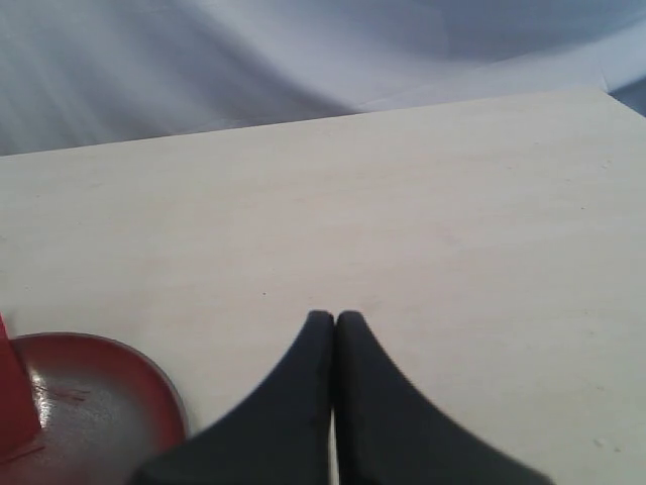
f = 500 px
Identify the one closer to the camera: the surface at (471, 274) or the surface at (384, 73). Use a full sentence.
Between the surface at (471, 274) and the surface at (384, 73), the lens is nearest to the surface at (471, 274).
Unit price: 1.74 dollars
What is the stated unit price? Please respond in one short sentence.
The stated unit price is 1.74 dollars.
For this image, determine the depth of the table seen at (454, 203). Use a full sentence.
Measured from the camera, the table seen at (454, 203) is 45.4 centimetres away.
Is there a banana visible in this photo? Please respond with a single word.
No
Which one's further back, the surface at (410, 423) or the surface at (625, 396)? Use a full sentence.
Ranking the surface at (410, 423) and the surface at (625, 396) by depth, the farther comes out as the surface at (625, 396).
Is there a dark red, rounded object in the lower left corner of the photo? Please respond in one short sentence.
Yes, there is a dark red, rounded object in the lower left corner.
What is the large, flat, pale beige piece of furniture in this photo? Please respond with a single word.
Table
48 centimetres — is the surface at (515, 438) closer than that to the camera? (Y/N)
Y
